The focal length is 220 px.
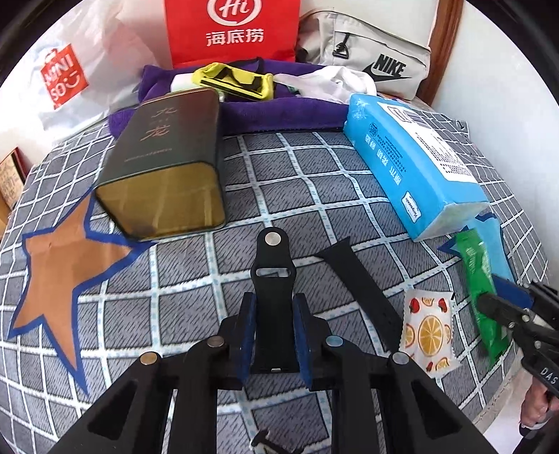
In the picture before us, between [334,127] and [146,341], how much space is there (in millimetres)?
272

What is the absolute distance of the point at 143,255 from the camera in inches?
5.29

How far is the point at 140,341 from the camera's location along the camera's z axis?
98mm

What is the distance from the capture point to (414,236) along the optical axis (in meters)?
0.158

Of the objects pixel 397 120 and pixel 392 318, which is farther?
pixel 397 120

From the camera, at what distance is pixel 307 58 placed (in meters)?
0.355

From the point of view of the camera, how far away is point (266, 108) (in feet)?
0.658

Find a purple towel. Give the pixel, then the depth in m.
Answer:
(277, 110), 0.204 m

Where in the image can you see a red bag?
[234,27]

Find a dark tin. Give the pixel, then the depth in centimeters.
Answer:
(169, 152), 10.4 centimeters

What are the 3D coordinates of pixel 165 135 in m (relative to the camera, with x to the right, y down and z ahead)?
(-0.069, -0.058, 0.114)

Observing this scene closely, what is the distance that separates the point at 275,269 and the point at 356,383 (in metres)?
0.090

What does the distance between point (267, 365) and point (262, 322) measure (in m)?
0.024

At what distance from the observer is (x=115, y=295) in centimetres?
11.3

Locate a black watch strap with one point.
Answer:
(273,277)

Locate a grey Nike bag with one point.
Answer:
[377, 59]

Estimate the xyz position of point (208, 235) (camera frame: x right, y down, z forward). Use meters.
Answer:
(-0.049, 0.005, 0.148)

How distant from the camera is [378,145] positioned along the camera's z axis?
0.597 ft

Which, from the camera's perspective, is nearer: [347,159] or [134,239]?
[134,239]

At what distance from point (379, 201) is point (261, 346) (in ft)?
0.504

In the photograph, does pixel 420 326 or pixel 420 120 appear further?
pixel 420 120

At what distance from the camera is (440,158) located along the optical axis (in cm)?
14.4

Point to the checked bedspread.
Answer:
(312, 181)
